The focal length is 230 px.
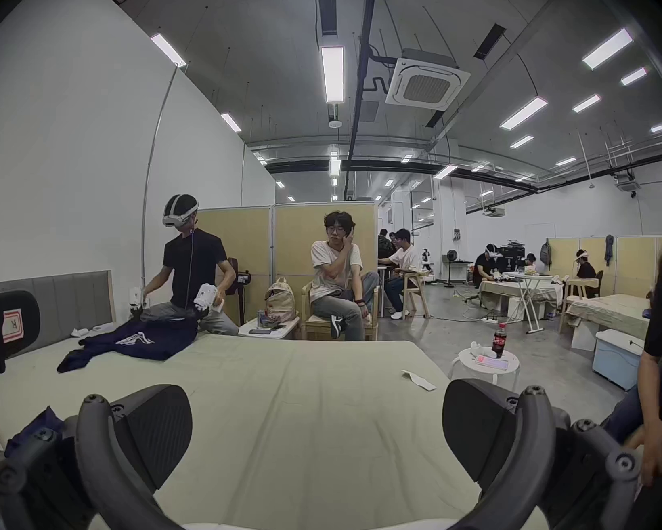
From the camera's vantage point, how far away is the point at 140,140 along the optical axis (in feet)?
4.40

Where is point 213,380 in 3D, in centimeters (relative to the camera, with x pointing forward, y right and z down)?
(66.2, -40.6, 40.2)

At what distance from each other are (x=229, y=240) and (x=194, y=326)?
1.15m

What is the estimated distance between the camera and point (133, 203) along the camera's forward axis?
1.39 metres

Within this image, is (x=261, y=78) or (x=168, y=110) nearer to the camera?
(x=168, y=110)

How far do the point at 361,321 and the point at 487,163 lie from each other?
886.0 cm

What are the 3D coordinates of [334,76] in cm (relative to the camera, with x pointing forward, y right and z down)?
(256.2, 10.7, -267.2)

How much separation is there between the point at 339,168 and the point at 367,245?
4.99 meters

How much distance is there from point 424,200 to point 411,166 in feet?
4.61

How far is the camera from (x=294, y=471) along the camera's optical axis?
1.092ft

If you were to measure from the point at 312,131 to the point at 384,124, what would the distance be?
2365 mm

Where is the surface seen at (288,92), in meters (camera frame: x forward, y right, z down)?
(4.834, -1.011, -4.505)

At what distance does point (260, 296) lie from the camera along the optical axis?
2115 mm

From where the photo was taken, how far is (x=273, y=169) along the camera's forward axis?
664.1cm

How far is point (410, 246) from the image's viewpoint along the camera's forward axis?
334.5 centimetres

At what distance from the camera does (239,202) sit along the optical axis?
3760 millimetres

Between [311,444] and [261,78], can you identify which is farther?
[261,78]

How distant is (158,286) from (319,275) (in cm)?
124.0

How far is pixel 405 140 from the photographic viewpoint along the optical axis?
276.41 inches

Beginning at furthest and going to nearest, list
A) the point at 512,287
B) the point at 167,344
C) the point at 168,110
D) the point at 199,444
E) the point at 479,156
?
the point at 479,156 → the point at 512,287 → the point at 168,110 → the point at 167,344 → the point at 199,444

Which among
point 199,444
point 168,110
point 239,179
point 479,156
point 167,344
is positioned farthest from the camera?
point 479,156

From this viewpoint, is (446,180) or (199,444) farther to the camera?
(446,180)

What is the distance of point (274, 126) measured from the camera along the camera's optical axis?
6.36 m
